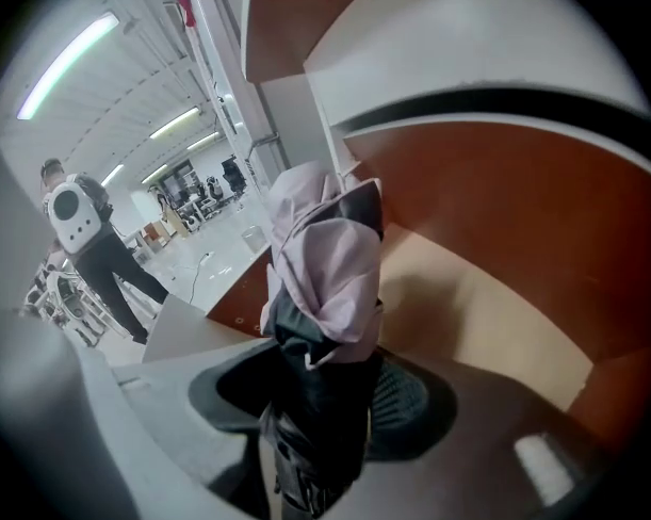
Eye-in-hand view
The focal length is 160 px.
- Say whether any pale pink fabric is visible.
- Yes, there is.
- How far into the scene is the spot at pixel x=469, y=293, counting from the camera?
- Roughly 4.8 inches.
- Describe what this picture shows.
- A tilted fisheye view shows a bundle of pale pink and dark fabric in front of reddish-brown and white furniture, with a person wearing a white backpack in a bright room behind.
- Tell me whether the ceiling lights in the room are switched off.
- No, they are lit.
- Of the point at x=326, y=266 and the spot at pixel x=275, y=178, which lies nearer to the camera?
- The point at x=326, y=266.
